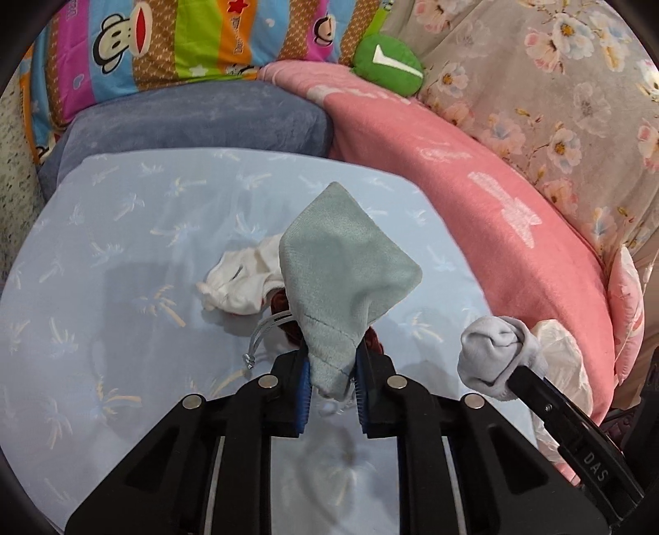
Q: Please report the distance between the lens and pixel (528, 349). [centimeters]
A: 11.8 centimeters
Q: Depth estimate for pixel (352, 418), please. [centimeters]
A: 17.5 centimeters
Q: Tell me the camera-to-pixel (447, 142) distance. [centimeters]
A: 63.5 centimeters
